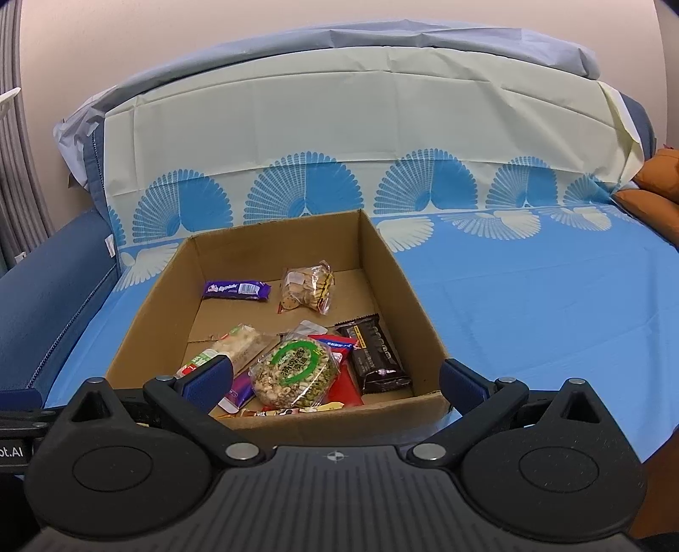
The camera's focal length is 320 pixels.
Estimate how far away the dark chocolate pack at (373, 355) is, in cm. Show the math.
Real span ≈ 4.7 cm
Opposite edges: (352, 364), (392, 349)
Apparent span = √((392 - 352)² + (364 - 349)²) = 43 px
Depth = focal length · real span / apparent span = 320 · 4.7 / 43 = 35.0 cm
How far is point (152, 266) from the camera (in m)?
0.674
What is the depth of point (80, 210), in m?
0.831
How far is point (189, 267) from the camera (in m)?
0.451
